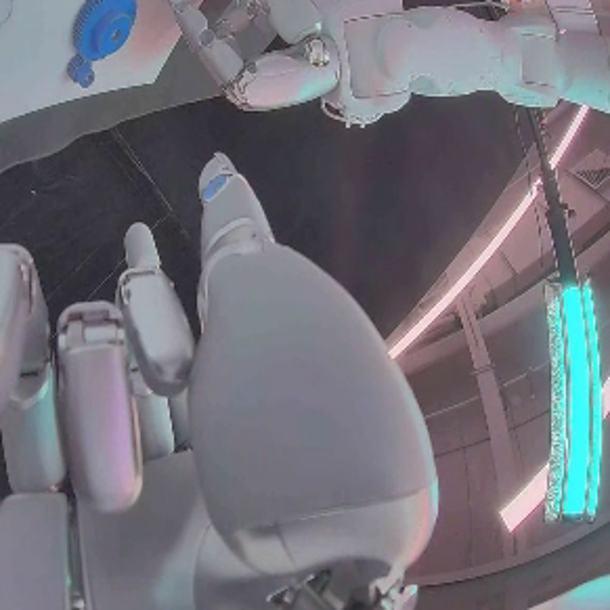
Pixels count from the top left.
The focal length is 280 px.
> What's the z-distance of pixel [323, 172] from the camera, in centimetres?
Pixel [323, 172] appears at a camera distance of 91.0 cm.
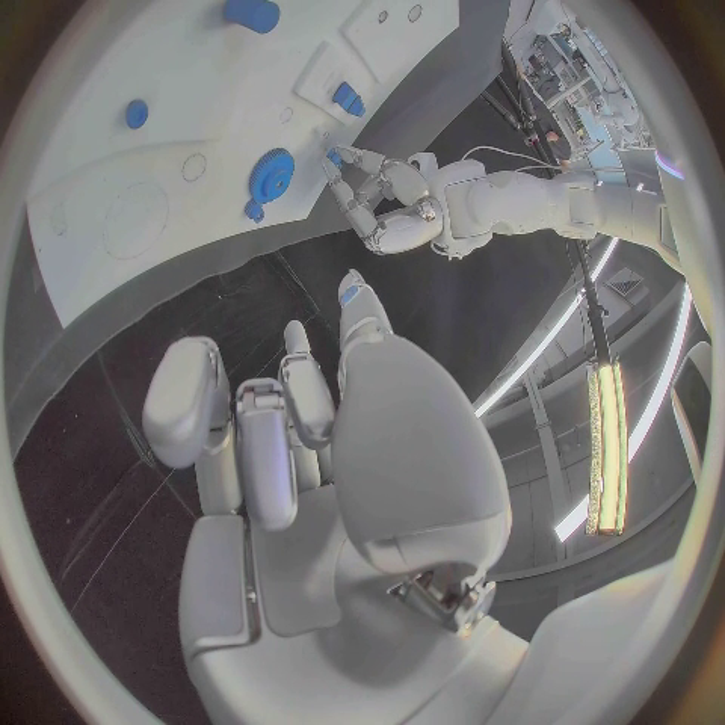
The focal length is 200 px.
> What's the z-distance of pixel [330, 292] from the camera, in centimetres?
Pixel [330, 292] appears at a camera distance of 95.1 cm.
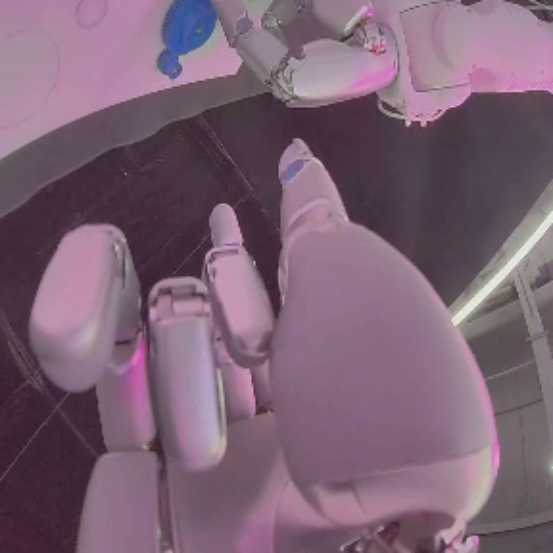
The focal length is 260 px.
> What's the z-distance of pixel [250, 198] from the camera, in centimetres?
Pixel [250, 198] appears at a camera distance of 96.6 cm.
